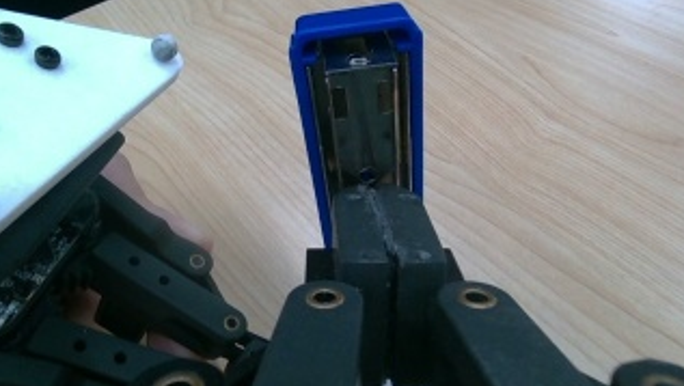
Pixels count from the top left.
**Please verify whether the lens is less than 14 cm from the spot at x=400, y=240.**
Yep

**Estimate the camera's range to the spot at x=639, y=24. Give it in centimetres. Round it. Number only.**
29

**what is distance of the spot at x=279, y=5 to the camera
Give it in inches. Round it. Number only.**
14

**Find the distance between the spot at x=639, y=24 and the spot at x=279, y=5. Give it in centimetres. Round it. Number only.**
24

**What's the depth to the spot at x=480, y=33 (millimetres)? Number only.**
305

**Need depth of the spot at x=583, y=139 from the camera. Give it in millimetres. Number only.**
238

